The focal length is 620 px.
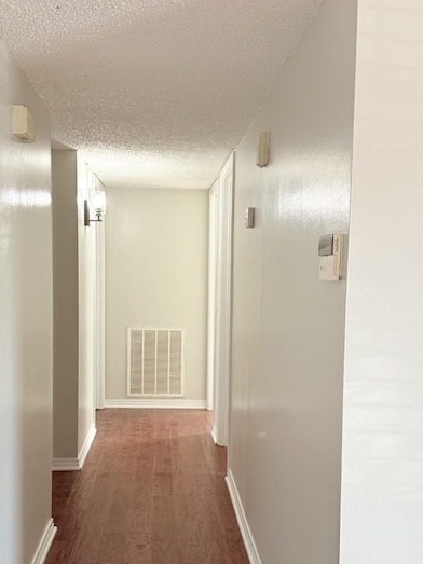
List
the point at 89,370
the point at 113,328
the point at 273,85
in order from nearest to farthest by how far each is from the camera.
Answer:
1. the point at 273,85
2. the point at 89,370
3. the point at 113,328

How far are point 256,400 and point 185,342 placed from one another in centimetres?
330

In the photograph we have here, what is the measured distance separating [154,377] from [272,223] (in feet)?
12.4

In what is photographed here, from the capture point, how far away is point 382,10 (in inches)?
57.5

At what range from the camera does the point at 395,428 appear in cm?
147

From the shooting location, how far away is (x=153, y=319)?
6.05 meters

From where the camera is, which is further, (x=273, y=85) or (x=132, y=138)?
(x=132, y=138)

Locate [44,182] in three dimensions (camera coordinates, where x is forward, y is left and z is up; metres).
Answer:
(2.84, 0.77, 0.46)

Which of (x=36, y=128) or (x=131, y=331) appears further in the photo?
(x=131, y=331)

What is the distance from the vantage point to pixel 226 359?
4.47 meters

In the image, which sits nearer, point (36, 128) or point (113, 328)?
point (36, 128)

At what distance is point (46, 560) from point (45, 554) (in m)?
0.04

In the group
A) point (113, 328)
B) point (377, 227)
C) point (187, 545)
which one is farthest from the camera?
point (113, 328)

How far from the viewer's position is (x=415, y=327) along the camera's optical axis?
4.83 ft

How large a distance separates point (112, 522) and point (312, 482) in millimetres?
1858

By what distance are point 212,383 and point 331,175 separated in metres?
4.40

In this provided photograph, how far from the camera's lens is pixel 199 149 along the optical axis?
12.7 ft

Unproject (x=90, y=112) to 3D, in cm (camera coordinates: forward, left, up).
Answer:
(297, 58, 81)

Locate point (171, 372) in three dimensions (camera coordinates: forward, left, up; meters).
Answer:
(6.03, 0.40, -0.90)

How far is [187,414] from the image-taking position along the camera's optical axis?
5797 mm

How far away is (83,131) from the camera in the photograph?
134 inches

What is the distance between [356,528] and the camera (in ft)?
4.77

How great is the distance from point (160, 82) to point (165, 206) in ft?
12.0
